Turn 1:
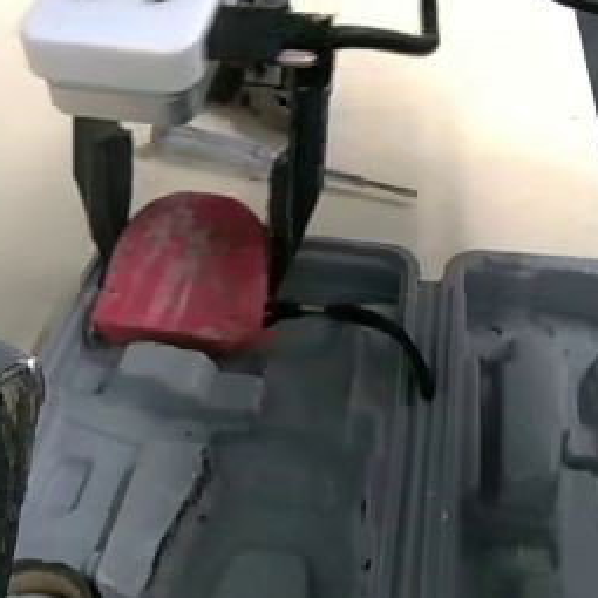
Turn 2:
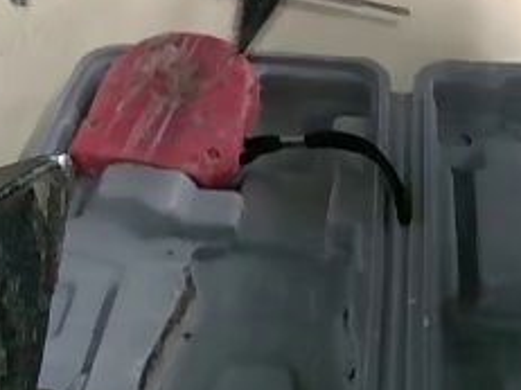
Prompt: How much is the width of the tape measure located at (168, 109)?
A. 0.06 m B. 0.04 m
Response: A

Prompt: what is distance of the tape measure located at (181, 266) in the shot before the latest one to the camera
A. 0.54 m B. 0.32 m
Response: B

